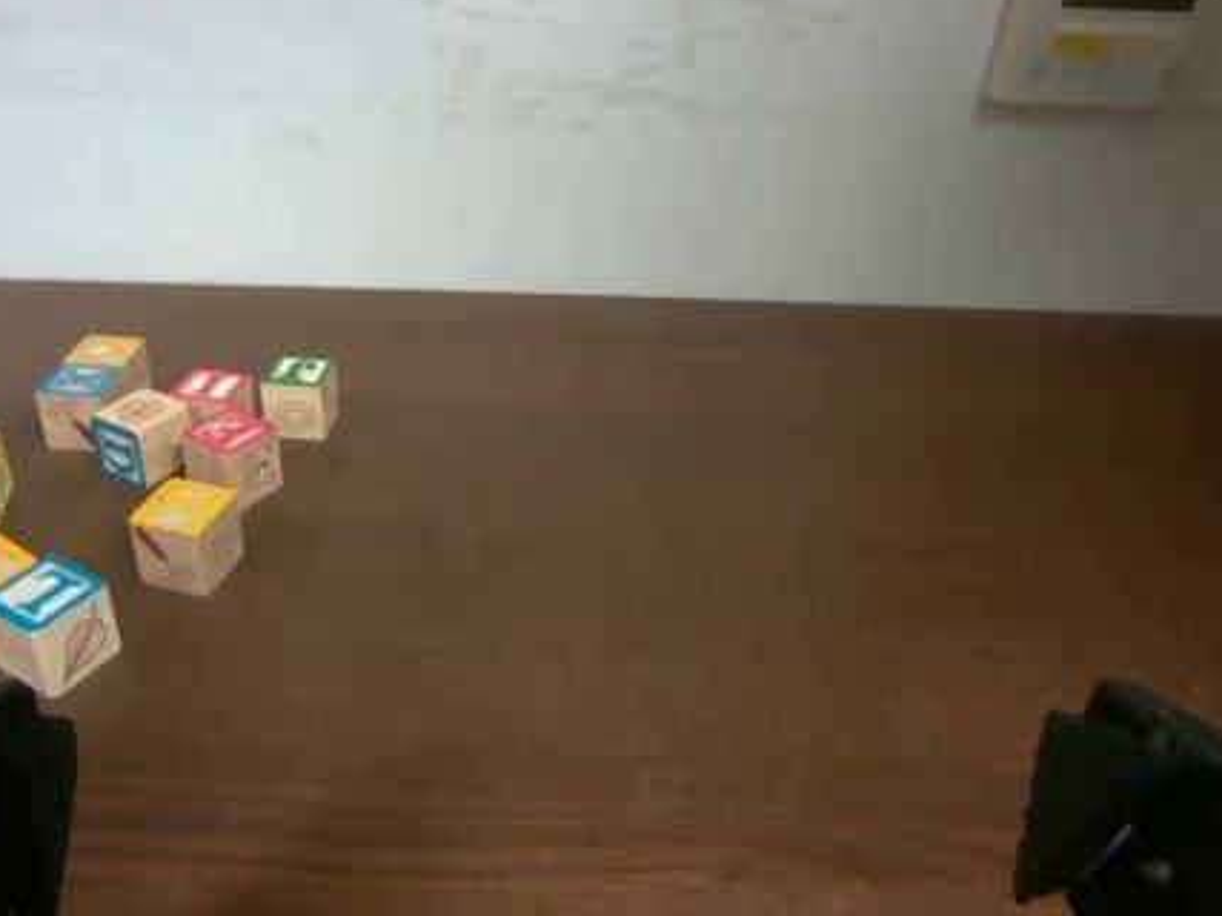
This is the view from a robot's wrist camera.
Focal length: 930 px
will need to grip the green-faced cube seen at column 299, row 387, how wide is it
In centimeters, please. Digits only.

3.5

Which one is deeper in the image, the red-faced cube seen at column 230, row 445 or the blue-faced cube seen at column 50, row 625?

red-faced cube

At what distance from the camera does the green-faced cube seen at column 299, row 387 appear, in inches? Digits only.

17.4

